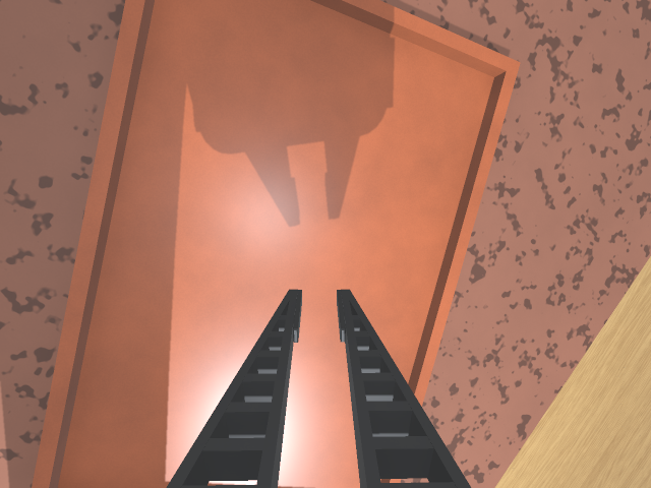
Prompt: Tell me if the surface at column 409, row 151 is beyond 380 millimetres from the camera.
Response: No

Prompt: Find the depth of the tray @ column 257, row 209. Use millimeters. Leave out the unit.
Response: 178

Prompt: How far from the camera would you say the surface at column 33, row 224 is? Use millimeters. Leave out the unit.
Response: 159

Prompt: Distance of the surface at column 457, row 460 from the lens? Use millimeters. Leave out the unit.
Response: 234

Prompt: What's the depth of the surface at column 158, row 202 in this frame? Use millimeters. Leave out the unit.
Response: 167

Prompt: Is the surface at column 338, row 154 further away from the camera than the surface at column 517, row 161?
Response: No

